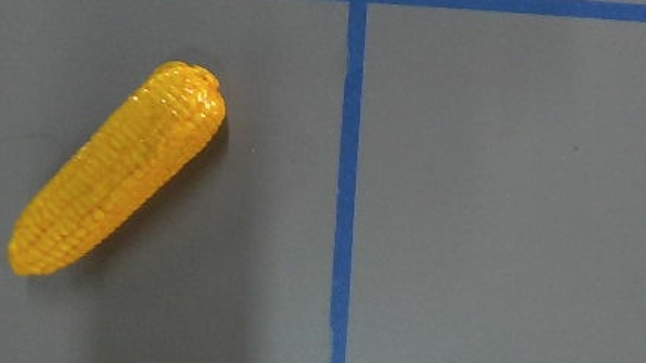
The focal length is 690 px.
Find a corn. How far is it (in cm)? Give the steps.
Location: (173, 115)
Endpoints: (16, 272), (212, 76)
Size in the image = √((212 − 16)² + (272 − 76)²) = 277 px
Real size ≈ 13.6 cm
Distance = focal length × real size / size in the image = 690 × 13.6 / 277 = 33.9 cm
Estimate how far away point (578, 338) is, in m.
0.380
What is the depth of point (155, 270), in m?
0.369
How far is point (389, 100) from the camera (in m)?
0.378
